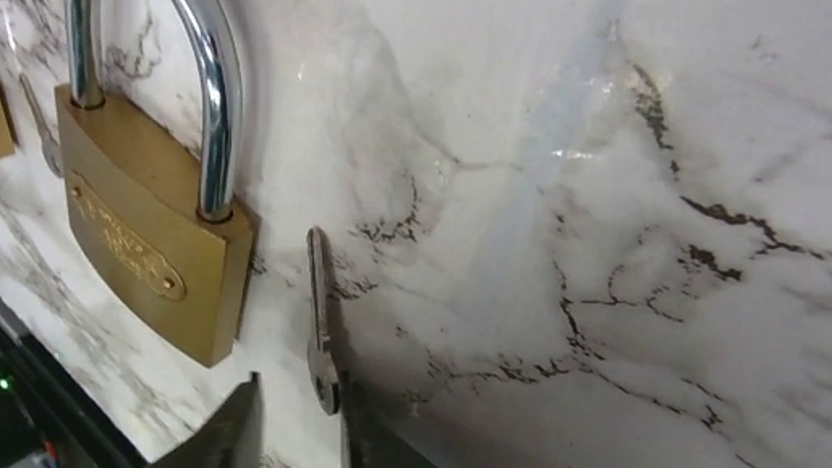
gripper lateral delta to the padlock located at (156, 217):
left by 0.034m
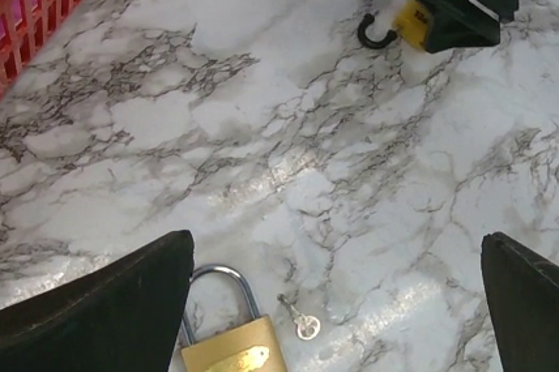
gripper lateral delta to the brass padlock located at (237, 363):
left by 0.079m
